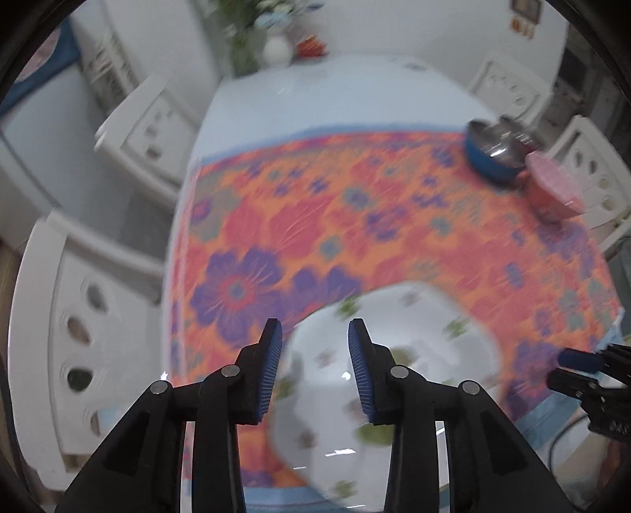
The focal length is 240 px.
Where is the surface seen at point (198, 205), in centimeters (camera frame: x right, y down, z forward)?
(-16.8, -8.6, 31.9)

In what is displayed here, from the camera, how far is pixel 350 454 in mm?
152

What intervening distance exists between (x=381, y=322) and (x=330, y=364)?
55 millimetres

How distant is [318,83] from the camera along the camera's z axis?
0.512 m

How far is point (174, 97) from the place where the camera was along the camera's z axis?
1.592ft

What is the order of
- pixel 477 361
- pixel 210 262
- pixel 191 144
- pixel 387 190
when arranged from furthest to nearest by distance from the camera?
pixel 191 144 → pixel 387 190 → pixel 210 262 → pixel 477 361

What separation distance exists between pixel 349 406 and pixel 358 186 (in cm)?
25.9

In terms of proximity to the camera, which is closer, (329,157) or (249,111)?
(329,157)

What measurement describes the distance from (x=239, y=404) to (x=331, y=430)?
0.138 metres

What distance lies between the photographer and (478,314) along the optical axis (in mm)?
216

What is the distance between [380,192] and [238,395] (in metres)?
0.291

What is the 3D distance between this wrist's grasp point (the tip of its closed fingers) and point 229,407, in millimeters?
73

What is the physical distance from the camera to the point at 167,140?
1.466ft

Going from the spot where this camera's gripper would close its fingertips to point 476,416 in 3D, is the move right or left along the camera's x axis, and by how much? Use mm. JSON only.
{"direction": "right", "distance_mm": 47}

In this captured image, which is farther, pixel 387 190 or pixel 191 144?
pixel 191 144

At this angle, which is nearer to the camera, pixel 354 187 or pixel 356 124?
pixel 354 187

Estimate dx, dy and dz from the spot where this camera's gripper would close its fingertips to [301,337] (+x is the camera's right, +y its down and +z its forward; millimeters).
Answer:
(-9, 22, 50)

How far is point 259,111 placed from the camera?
0.450m

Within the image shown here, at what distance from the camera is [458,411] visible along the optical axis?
0.179 feet

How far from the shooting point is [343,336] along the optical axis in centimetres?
19.3

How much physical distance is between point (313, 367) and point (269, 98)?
58.5cm

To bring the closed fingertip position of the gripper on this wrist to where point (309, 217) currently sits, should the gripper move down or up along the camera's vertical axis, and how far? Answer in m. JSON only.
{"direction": "up", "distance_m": 0.090}

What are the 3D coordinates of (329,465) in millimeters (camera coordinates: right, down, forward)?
(13, 158, 140)

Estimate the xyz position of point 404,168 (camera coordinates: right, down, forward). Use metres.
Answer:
(0.135, -0.141, 0.320)

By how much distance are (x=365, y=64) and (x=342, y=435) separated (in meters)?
0.927

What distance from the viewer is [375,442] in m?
0.158

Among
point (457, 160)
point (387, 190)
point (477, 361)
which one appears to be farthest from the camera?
point (457, 160)
